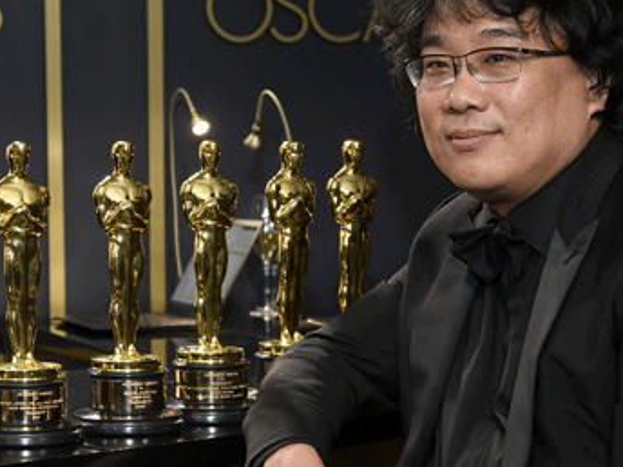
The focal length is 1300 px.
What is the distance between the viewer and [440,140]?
1.71 meters

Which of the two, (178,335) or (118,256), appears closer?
(118,256)

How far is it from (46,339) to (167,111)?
110 cm

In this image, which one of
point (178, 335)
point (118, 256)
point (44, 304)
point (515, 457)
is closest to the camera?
point (515, 457)

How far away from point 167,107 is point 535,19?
3224 millimetres

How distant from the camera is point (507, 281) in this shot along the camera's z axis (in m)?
1.69

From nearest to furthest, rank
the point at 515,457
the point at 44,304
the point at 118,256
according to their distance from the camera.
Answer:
the point at 515,457
the point at 118,256
the point at 44,304

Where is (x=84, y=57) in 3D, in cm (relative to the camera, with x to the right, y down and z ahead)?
(-82, -63, 465)

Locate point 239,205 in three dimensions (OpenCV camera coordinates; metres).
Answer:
(-0.27, -0.10, 4.84)

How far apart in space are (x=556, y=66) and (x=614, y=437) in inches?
19.3

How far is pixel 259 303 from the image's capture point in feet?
14.8

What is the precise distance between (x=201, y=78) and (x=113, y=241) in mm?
3017

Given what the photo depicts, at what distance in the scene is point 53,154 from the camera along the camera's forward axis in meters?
4.60

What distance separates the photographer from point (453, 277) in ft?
5.83

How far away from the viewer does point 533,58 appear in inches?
65.1

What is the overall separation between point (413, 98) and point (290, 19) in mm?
3077

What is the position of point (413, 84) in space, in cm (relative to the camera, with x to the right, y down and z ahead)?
(14, -20, 179)

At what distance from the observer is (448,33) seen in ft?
5.54

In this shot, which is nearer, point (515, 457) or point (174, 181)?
point (515, 457)

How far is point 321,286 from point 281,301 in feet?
9.40

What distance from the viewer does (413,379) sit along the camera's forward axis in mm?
1766

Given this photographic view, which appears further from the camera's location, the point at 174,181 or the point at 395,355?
the point at 174,181

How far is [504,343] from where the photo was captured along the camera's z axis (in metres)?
1.66
